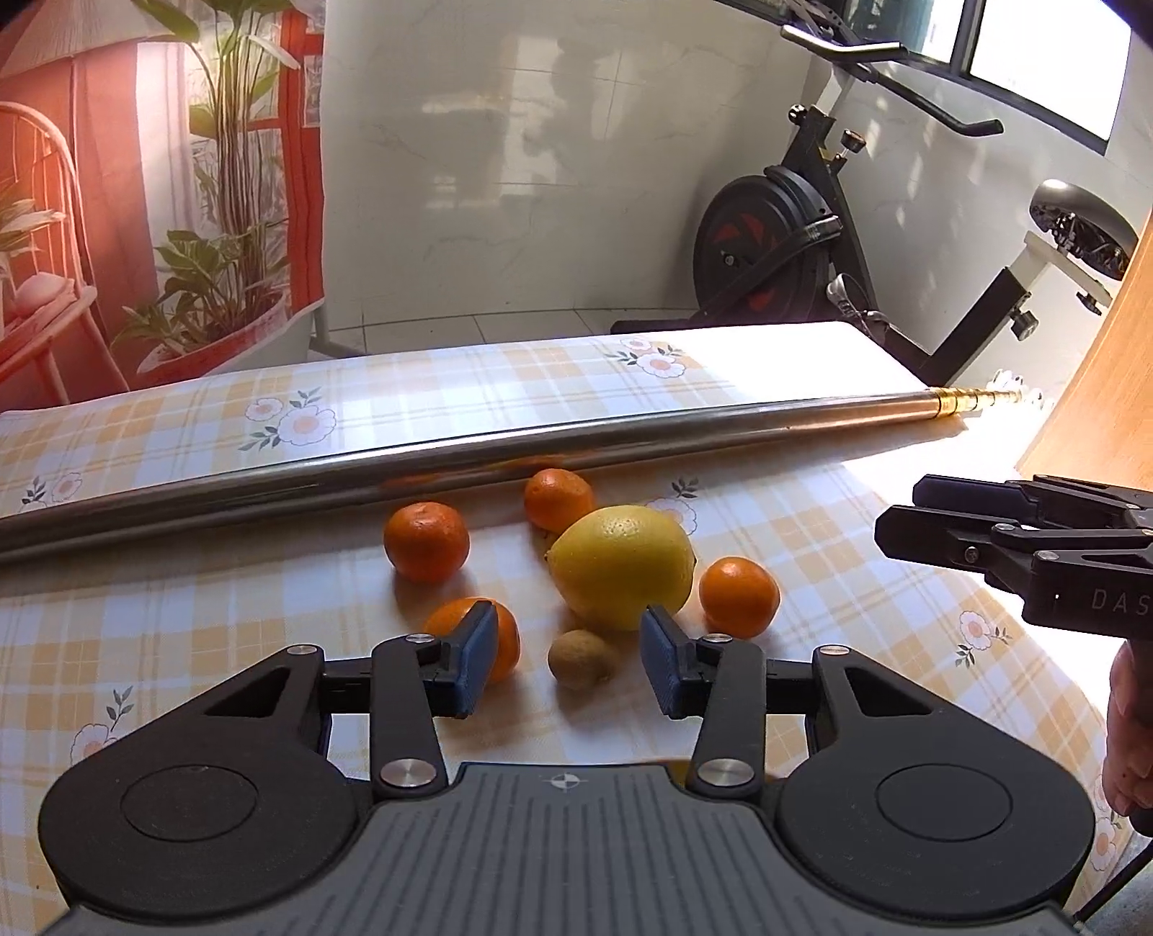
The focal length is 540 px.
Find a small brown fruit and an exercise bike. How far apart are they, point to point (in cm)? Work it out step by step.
Small brown fruit: at (581, 659), depth: about 20.6 cm
Exercise bike: at (793, 237), depth: about 100.4 cm
Difference across the image: about 77.6 cm
Depth difference = 100.4 - 20.6 = 79.8 cm
Distance = sqrt(difference across the image^2 + depth difference^2) = sqrt(77.6^2 + 79.8^2) = 111.3 cm
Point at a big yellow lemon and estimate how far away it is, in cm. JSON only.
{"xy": [620, 565], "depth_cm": 21.3}
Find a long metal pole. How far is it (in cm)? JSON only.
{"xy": [505, 453], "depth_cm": 28.0}
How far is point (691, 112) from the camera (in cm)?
114.6
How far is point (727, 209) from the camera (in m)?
1.197
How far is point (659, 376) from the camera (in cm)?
40.3
